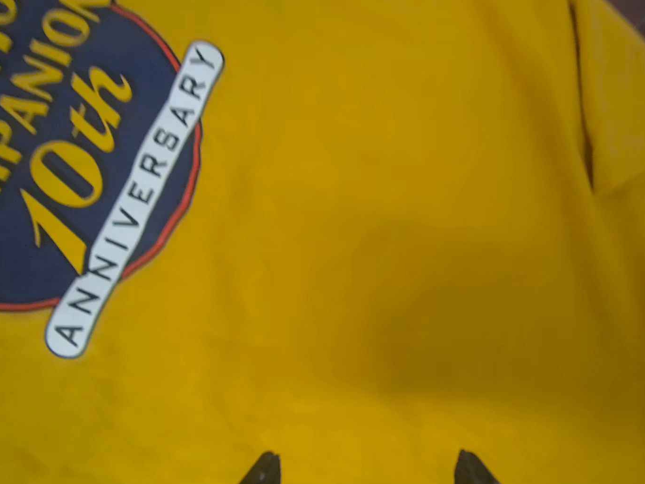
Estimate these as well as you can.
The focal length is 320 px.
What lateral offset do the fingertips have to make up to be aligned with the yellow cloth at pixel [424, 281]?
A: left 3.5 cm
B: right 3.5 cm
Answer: B
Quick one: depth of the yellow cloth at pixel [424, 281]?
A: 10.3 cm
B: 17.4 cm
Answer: B
